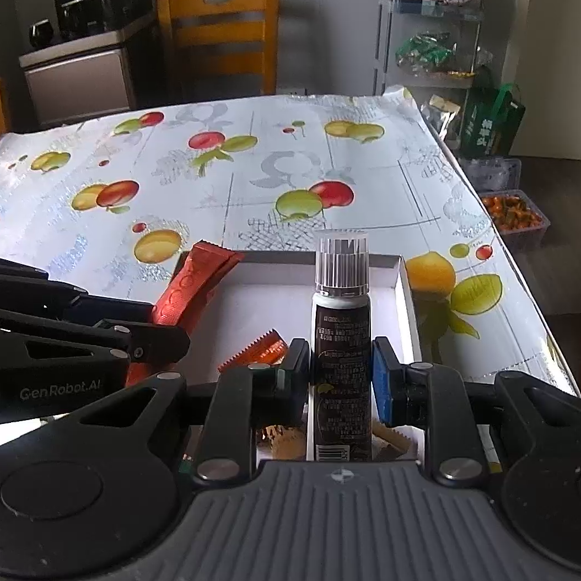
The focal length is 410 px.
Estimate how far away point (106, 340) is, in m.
0.140
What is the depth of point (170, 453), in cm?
6.8
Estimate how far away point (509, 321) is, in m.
0.327
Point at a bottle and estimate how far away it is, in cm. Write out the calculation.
Pixel: (340, 414)
Edge pixels: (312, 345), (371, 346)
Size in the image = sqrt((371 - 312)^2 + (346 - 345)^2) = 59 px
Actual size: about 1.9 cm
Depth = focal length * actual size / size in the image = 410 * 1.9 / 59 = 13.2 cm
